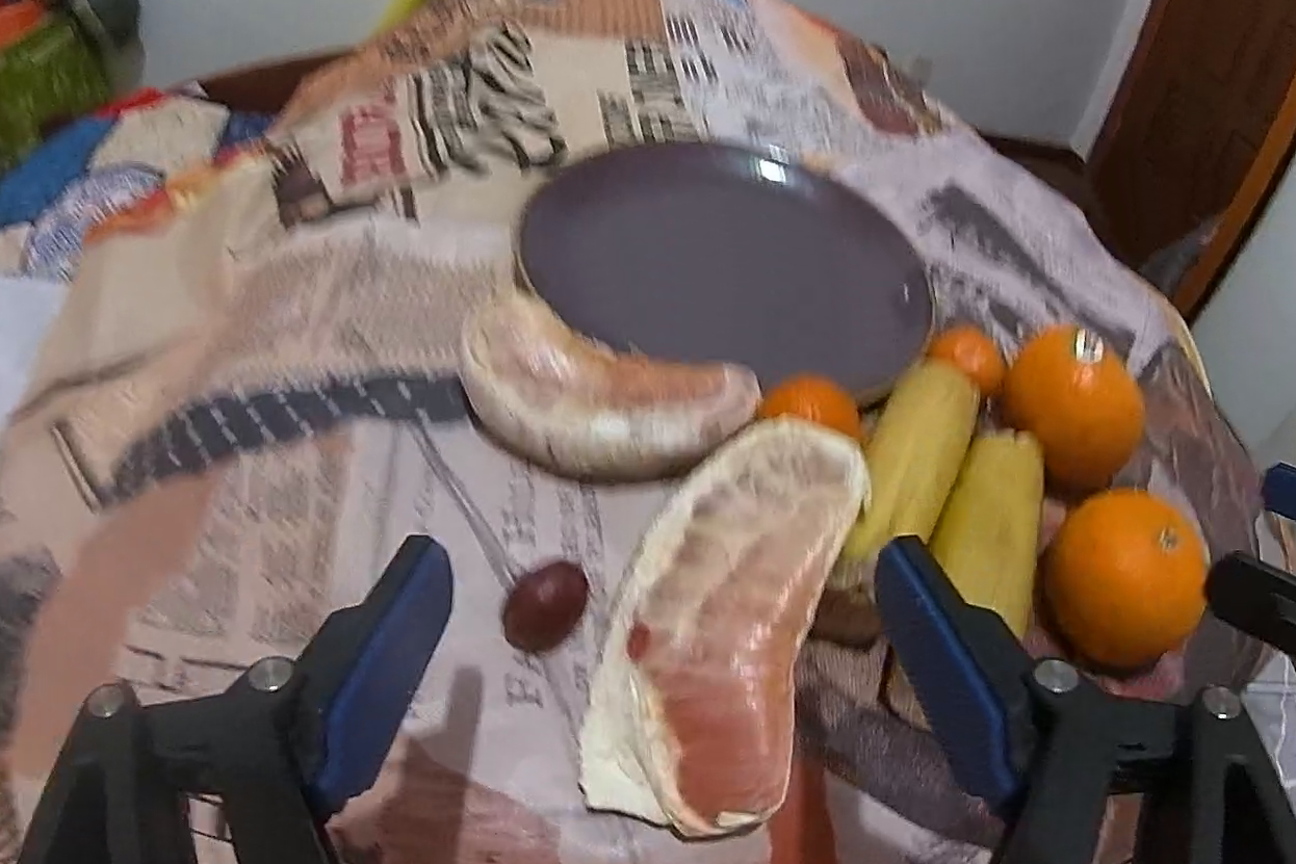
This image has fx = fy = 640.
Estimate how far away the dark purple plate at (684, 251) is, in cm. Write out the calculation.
Physical size: about 19.3 cm
Edges: (526, 208), (932, 313)
Size in the image = sqrt((932 - 526)^2 + (313 - 208)^2) = 419 px
Depth = focal length * physical size / size in the image = 640 * 19.3 / 419 = 29.5 cm
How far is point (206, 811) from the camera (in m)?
0.11
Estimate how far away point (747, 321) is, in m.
0.27
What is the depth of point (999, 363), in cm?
23.7
